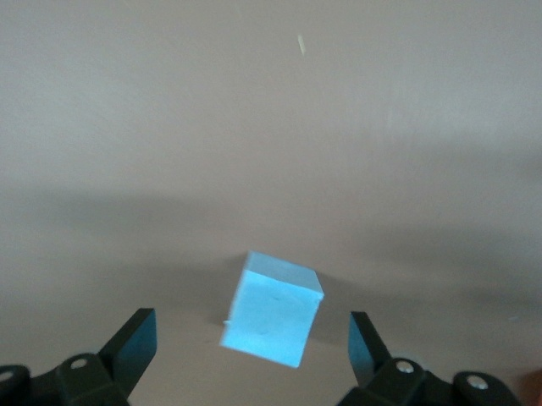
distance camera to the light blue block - 0.233 m
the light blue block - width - 0.058 m
